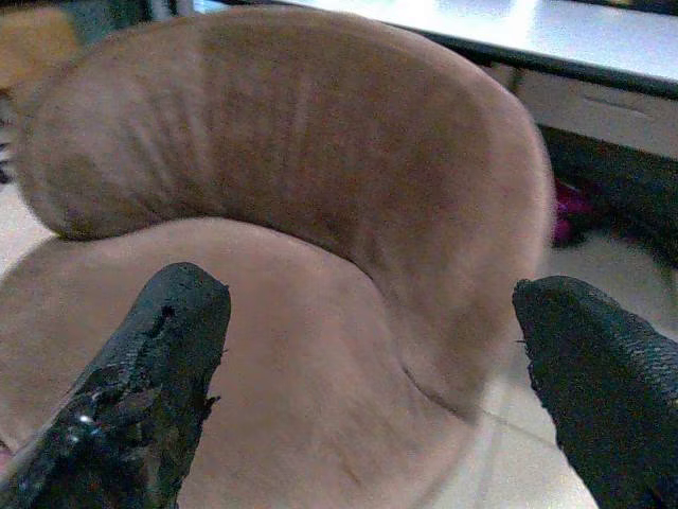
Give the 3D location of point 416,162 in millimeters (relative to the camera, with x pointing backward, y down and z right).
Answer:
(-632, -129, 113)

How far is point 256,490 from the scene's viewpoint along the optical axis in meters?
0.469

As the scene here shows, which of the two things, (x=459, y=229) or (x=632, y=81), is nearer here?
(x=459, y=229)

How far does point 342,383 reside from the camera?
1.899ft

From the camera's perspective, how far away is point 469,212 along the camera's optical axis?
0.524 metres

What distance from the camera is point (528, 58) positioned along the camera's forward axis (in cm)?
70.6

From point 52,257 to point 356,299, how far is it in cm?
53.2

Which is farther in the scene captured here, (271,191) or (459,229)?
(271,191)

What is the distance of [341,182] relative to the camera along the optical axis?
72.9cm

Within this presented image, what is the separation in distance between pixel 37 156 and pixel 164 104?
0.217 meters

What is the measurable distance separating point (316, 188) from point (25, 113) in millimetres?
482

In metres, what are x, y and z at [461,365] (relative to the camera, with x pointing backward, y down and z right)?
(-0.504, 0.134, 0.142)

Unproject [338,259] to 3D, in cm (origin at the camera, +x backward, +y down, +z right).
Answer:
(-79.4, 1.6, -0.3)

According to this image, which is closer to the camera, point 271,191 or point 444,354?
point 444,354

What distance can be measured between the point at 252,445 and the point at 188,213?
510mm

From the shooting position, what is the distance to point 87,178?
2.395ft

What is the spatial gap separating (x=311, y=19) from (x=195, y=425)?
79.1cm

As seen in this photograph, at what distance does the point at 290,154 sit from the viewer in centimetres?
75.5

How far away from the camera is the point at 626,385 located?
0.226ft

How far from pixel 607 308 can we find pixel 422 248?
0.509m

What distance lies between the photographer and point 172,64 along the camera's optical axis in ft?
2.454
